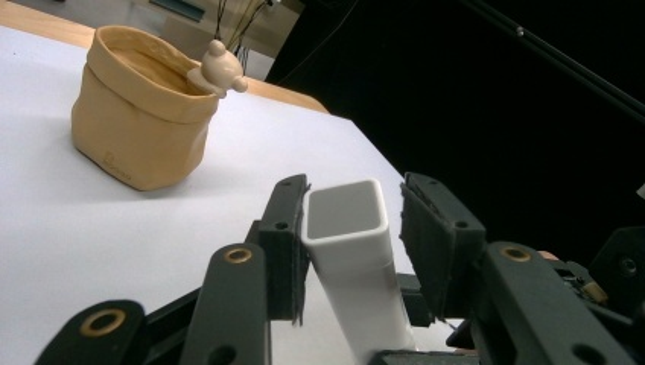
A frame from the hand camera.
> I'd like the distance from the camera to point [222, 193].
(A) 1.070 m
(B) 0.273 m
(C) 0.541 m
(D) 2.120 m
(B) 0.273 m
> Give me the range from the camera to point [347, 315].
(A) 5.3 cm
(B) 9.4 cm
(B) 9.4 cm
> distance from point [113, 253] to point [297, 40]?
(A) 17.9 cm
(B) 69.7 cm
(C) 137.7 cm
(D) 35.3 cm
(C) 137.7 cm
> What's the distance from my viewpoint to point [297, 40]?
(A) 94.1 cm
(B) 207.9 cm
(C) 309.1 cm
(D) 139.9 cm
(D) 139.9 cm
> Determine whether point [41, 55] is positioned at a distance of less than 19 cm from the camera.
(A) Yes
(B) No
(B) No
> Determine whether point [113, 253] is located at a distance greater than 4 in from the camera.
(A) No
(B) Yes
(B) Yes
